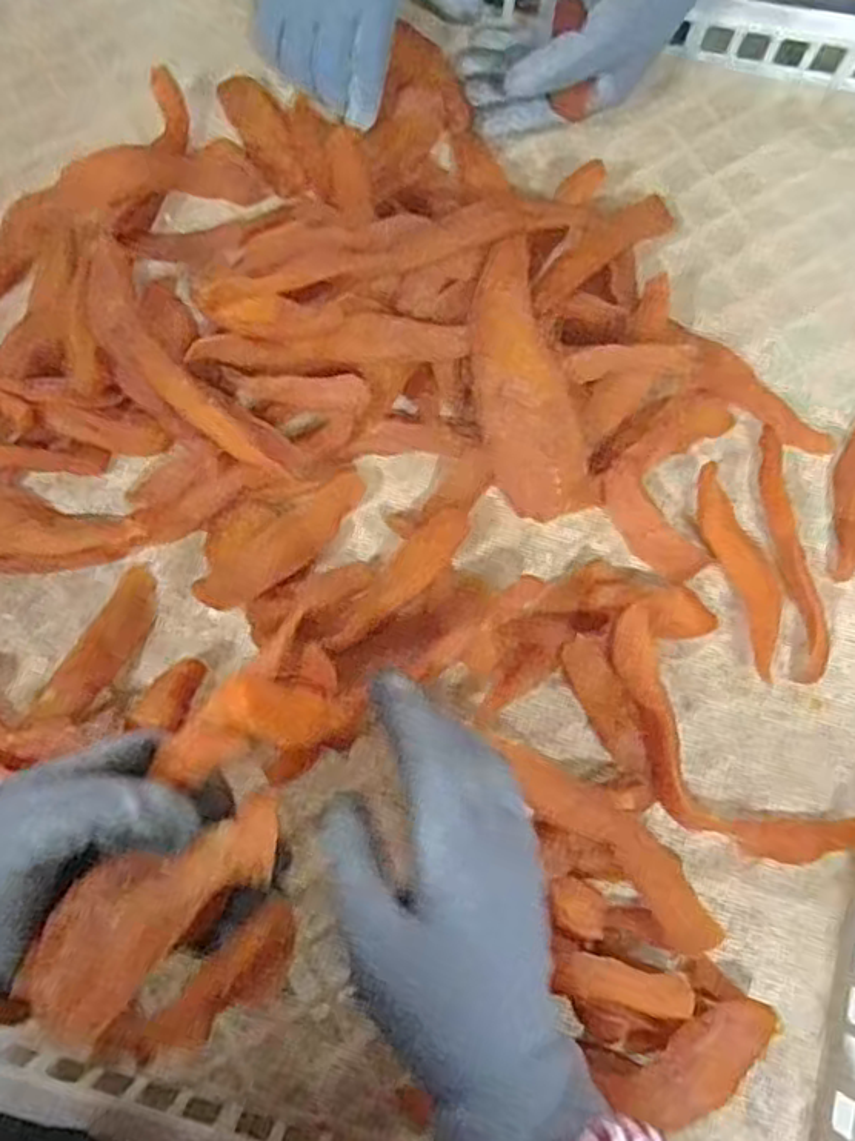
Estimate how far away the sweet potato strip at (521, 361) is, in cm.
46.4
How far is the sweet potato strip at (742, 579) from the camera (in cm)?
47.7
